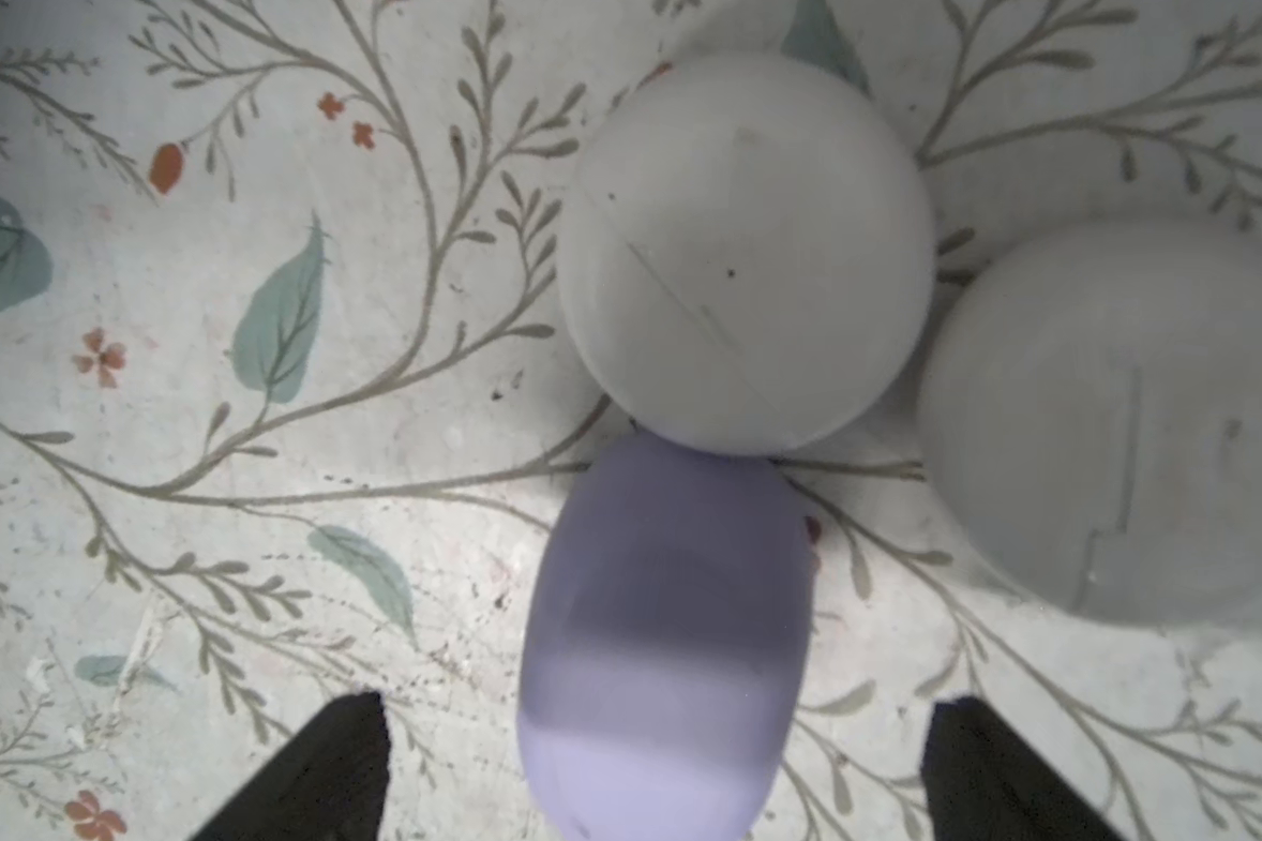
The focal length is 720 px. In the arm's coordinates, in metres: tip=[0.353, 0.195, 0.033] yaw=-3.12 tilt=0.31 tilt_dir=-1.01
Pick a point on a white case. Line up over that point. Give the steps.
White case: at (740, 252)
Going straight down, the gripper lands at: (668, 731)
Gap right in the image ≈ 0.007 m
Gap up in the image ≈ 0.060 m
Image right, in the arm's axes = (cos(yaw), sin(yaw)) = (cos(-3.12), sin(-3.12)) = (-1.000, -0.022)
Image up, in the arm's axes = (-sin(yaw), cos(yaw)) = (0.022, -1.000)
Move = gap right · image right + gap up · image up = 0.007 · (-1.000, -0.022) + 0.060 · (0.022, -1.000) = (-0.006, -0.060) m
Goal = tip + move = (0.353, 0.195) + (-0.006, -0.060) = (0.347, 0.135) m
Length of the move = √((-0.006)² + (-0.060)²) = 0.060 m
Lined up to begin with (within 0.02 m)? 0.060 ≥ 0.02, so no
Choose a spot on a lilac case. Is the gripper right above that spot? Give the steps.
Lilac case: at (663, 650)
Going straight down, the gripper lands at: (668, 731)
Gap right in the image ≈ -0.001 m
Gap up in the image ≈ 0.011 m
Image right, in the arm's axes = (cos(yaw), sin(yaw)) = (cos(-3.12), sin(-3.12)) = (-1.000, -0.022)
Image up, in the arm's axes = (-sin(yaw), cos(yaw)) = (0.022, -1.000)
Move = gap right · image right + gap up · image up = -0.001 · (-1.000, -0.022) + 0.011 · (0.022, -1.000) = (0.001, -0.011) m
Goal = tip + move = (0.353, 0.195) + (0.001, -0.011) = (0.354, 0.184) m
Length of the move = √(0.001² + (-0.011)²) = 0.011 m
Lined up (within 0.02 m)? 0.011 < 0.02, so yes
